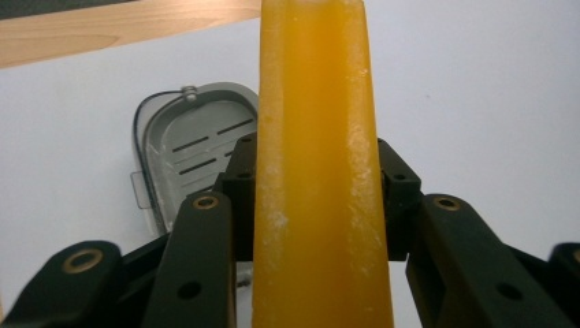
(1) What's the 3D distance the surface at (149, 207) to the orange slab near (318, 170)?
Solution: 12 centimeters.
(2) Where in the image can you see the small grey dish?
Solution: (192, 145)
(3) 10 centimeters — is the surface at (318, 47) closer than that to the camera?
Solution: Yes.
